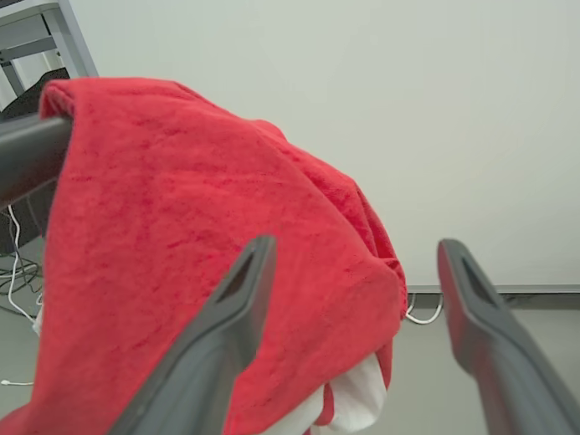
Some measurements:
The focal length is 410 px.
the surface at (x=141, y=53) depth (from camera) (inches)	32.3
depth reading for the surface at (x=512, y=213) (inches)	27.3
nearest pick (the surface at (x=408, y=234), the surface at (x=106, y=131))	surface at (x=106, y=131)
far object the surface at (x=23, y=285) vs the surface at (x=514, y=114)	surface at (x=23, y=285)
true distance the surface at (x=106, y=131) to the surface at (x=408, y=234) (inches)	28.5
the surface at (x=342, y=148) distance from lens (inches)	29.8
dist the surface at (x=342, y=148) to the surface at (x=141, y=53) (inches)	16.4
